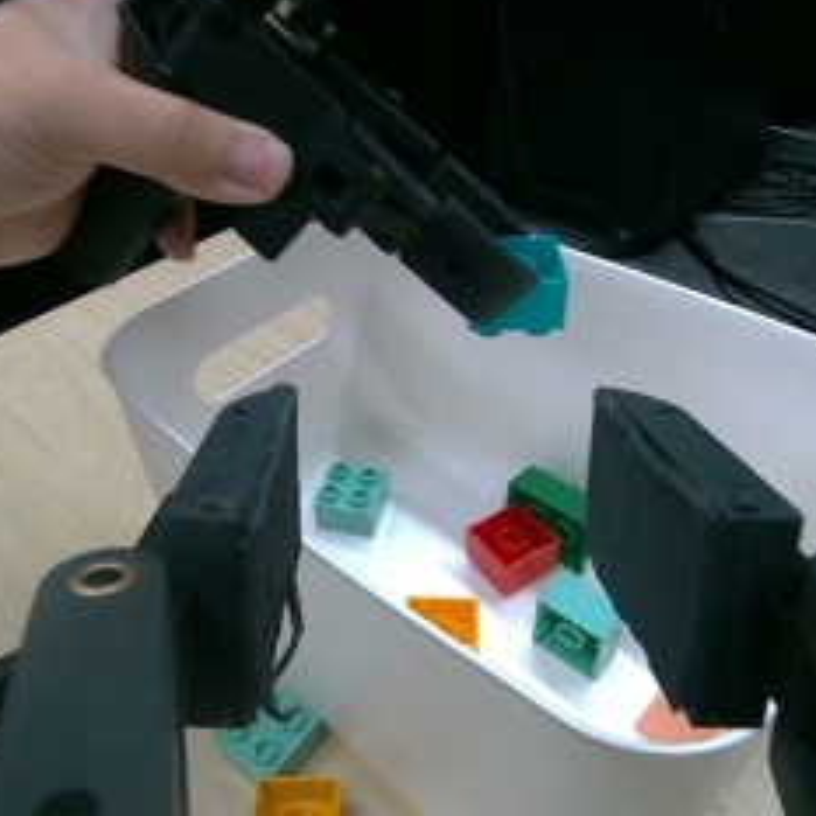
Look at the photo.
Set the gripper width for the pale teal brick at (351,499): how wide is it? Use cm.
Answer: That'd be about 3.3 cm.
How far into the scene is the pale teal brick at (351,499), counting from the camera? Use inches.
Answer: Its depth is about 15.2 in.
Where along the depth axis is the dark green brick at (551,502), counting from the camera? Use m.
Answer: 0.363 m from the camera.
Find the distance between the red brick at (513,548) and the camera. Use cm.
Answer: Looks like 35.9 cm.
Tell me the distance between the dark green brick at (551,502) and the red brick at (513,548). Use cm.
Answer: My estimate is 2.9 cm.
